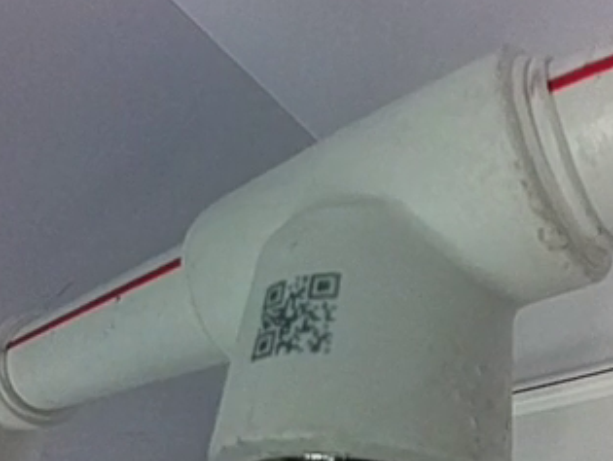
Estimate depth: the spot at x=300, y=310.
3.1 inches

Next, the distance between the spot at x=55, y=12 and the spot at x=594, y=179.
26.3 inches

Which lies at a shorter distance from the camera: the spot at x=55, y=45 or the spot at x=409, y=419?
the spot at x=409, y=419

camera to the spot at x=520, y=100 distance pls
3.1 inches

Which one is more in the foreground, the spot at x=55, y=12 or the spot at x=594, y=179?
the spot at x=594, y=179

